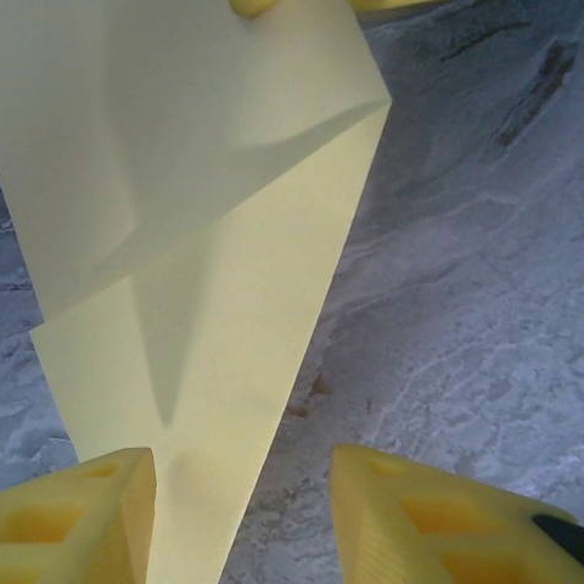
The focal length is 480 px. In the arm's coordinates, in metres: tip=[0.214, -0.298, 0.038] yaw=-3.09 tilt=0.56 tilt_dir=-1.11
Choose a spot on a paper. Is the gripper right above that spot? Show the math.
Paper: at (181, 145)
Spot straight below the gripper: (258, 448)
Gap right in the image: about -0.017 m
Gap up in the image: about 0.072 m
Image right, in the arm's axes = (cos(yaw), sin(yaw)) = (cos(-3.09), sin(-3.09)) = (-0.999, -0.052)
Image up, in the arm's axes = (-sin(yaw), cos(yaw)) = (0.052, -0.999)
Move = gap right * image right + gap up * image up = -0.017 * (-0.999, -0.052) + 0.072 * (0.052, -0.999) = (0.021, -0.071) m
Target = tip + move = (0.214, -0.298) + (0.021, -0.071) = (0.235, -0.369) m
Length of the move = sqrt(0.021^2 + (-0.071)^2) = 0.074 m
Lined up (within 0.02 m)? 0.074 >= 0.02, so no
